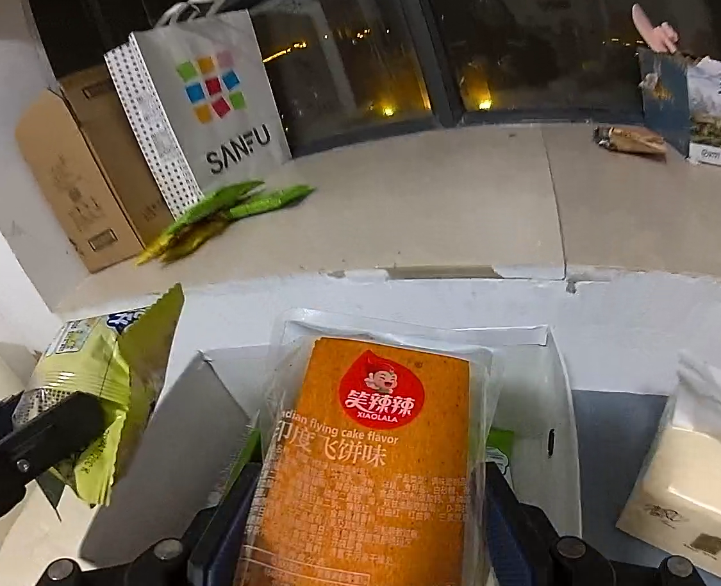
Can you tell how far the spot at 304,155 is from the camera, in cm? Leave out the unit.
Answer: 87.5
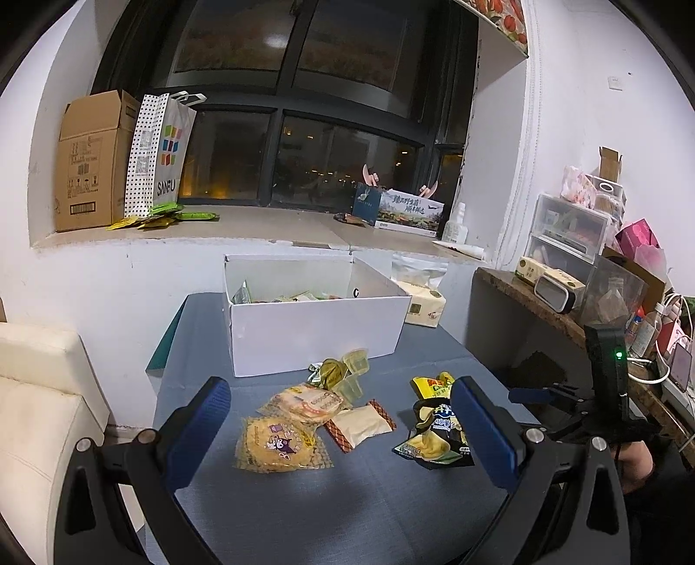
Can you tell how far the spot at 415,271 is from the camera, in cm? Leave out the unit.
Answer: 57.5
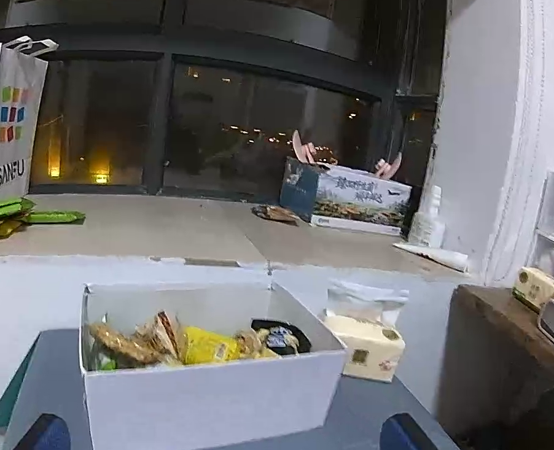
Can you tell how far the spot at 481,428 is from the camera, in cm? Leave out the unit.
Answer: 109.0
